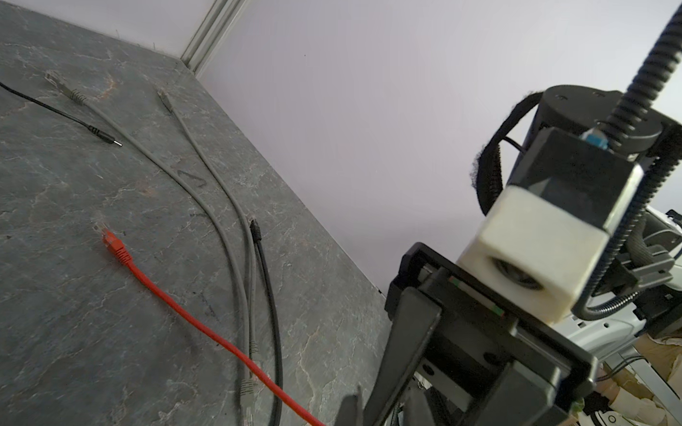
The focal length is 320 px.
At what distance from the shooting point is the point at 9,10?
18.48 inches

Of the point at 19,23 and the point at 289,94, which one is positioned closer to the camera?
the point at 19,23

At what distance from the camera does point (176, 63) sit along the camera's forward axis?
713mm

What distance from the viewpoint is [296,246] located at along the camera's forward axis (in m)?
0.569

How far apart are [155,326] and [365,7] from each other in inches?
25.53

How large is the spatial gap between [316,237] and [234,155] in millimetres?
206

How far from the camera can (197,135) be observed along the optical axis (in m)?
0.586

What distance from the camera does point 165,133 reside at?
52.6 centimetres

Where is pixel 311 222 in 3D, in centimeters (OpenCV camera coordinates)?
(-5.4, 1.9, 66.7)

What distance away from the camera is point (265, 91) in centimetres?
75.9

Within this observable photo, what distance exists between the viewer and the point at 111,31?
0.619m

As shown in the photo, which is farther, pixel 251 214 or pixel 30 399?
pixel 251 214

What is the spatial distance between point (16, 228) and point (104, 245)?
0.193ft

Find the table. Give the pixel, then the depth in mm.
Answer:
(31, 344), 249 mm

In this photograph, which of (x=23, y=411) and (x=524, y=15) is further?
(x=524, y=15)

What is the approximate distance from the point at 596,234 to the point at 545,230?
1.1 cm

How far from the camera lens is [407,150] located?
69.2 centimetres

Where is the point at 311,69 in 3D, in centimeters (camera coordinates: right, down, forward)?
(-5.8, -28.7, 72.6)
